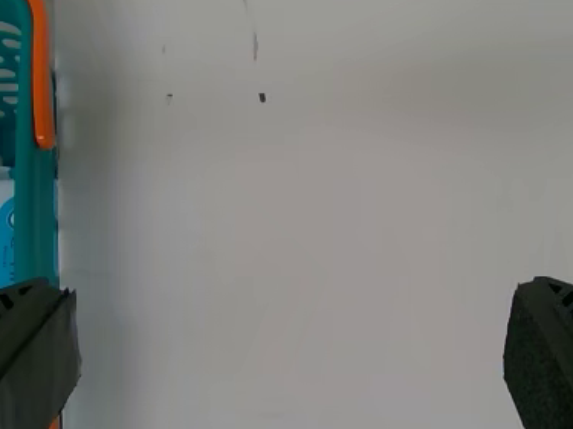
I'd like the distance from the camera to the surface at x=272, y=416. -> about 34.0cm
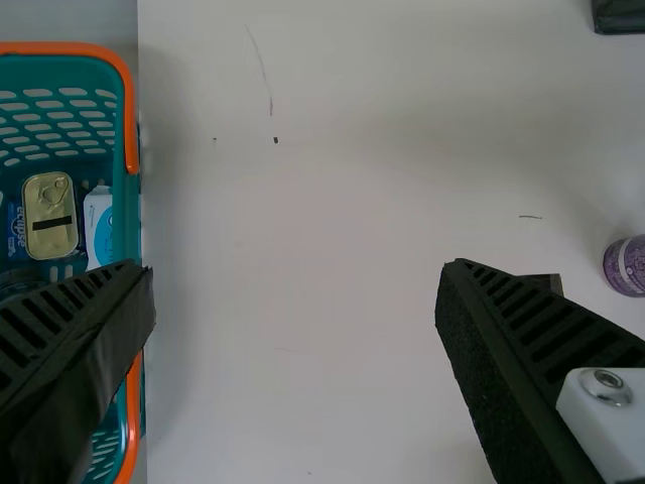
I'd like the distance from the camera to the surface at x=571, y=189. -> about 38.7cm
